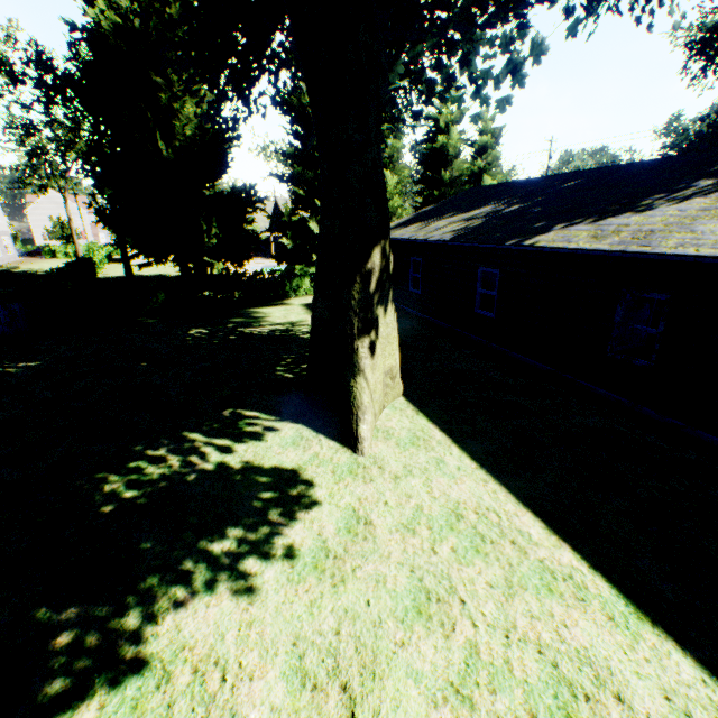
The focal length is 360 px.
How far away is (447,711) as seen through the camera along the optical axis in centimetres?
328

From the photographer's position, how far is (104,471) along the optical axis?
6680 millimetres

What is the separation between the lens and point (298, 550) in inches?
195

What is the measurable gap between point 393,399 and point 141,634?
6.29 meters

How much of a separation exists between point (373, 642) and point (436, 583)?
104cm

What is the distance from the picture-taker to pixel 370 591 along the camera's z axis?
14.3 feet

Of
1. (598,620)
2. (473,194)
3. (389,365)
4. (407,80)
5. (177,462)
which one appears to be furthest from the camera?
(473,194)

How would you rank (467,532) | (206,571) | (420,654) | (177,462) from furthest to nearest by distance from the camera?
1. (177,462)
2. (467,532)
3. (206,571)
4. (420,654)

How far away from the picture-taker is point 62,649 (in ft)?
12.7

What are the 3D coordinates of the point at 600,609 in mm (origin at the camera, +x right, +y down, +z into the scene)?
(2757, 2859, 4094)

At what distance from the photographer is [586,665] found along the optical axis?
359 cm

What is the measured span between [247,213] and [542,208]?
2098cm

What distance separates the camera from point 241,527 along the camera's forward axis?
17.5ft

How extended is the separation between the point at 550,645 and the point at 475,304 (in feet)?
35.1

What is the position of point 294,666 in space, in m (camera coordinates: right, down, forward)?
(-0.65, 3.13, 3.64)

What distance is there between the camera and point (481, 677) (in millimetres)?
3521

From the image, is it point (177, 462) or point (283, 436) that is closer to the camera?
point (177, 462)

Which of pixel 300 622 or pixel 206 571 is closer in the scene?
pixel 300 622

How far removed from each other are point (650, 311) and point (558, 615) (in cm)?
1134

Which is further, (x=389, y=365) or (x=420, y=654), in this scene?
(x=389, y=365)

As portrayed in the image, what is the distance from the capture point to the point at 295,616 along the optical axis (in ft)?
13.5

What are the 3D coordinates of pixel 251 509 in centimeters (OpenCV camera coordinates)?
(-170, 239, 568)

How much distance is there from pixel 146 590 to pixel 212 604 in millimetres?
916
